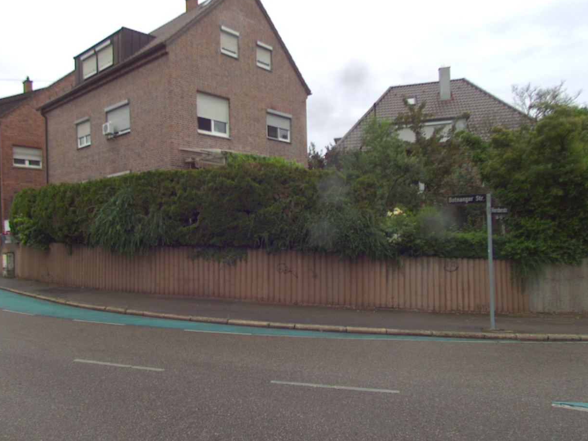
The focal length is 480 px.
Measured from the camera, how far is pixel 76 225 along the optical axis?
1645cm

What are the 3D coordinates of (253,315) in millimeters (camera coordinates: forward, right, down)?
(12251, -1044, 2364)

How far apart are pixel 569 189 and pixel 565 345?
635 cm

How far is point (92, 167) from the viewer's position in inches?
834

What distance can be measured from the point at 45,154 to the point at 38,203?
24.7 feet

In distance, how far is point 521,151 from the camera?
1426cm

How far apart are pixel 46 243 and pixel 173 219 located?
23.5ft

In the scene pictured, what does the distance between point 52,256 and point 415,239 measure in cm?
1358

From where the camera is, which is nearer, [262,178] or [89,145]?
[262,178]

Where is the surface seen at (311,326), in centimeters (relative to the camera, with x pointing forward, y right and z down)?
(1068, 36, 228)

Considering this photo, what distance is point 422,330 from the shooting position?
10584 millimetres

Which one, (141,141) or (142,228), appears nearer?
(142,228)

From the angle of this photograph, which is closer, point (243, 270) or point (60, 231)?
point (243, 270)

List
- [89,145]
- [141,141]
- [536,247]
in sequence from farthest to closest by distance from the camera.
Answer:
1. [89,145]
2. [141,141]
3. [536,247]

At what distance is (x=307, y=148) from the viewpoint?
24666mm

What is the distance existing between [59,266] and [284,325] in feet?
38.0

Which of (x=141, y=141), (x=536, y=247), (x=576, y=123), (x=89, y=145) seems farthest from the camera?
(x=89, y=145)

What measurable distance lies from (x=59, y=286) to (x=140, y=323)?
8.99m

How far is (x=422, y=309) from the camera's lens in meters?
14.6

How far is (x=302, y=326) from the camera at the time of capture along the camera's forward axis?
10641mm

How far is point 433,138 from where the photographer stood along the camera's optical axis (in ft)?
82.6

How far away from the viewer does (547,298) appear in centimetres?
1538

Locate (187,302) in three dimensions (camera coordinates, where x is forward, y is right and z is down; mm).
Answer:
(14158, -3203, 2393)
